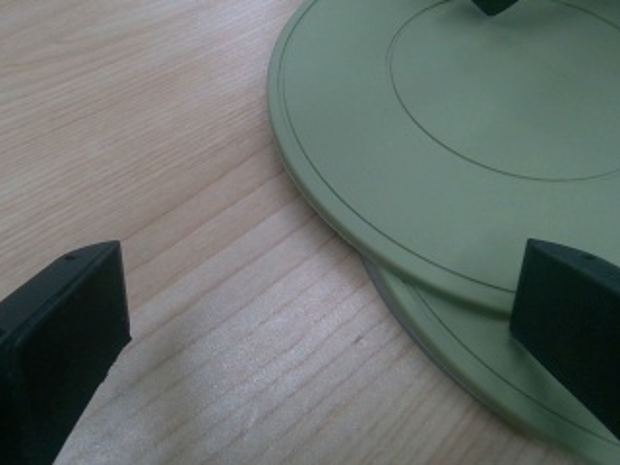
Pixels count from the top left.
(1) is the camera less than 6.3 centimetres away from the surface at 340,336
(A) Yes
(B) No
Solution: (B)
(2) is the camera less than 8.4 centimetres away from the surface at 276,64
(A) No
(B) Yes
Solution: (A)
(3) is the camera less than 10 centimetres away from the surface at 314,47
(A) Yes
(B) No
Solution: (B)
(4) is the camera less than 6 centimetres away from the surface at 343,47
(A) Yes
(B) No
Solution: (B)
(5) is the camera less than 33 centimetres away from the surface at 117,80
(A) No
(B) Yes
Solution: (B)
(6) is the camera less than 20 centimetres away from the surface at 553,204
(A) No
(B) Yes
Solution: (B)
